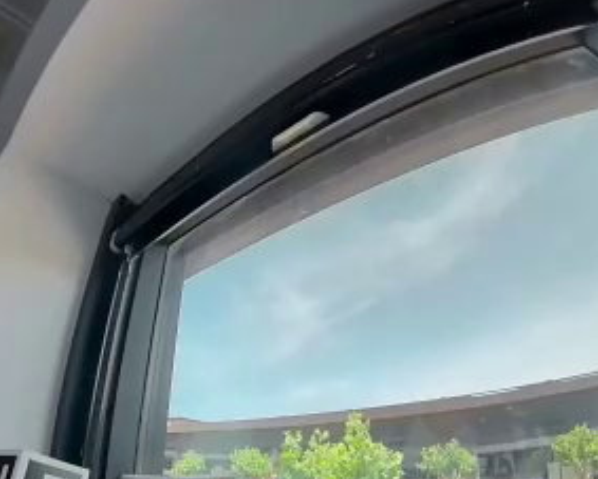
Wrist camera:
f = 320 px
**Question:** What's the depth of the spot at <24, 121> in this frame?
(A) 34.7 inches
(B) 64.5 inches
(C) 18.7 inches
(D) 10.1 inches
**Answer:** C

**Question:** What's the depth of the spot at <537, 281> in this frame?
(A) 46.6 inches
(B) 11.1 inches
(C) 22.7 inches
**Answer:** B

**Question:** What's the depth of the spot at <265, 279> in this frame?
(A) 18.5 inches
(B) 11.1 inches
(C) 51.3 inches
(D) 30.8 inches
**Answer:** A

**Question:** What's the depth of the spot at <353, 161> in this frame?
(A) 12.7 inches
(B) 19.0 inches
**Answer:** B

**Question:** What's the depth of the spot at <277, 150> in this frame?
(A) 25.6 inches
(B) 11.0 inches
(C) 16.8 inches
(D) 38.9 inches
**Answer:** C

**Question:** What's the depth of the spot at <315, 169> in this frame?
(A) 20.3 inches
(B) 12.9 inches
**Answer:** A

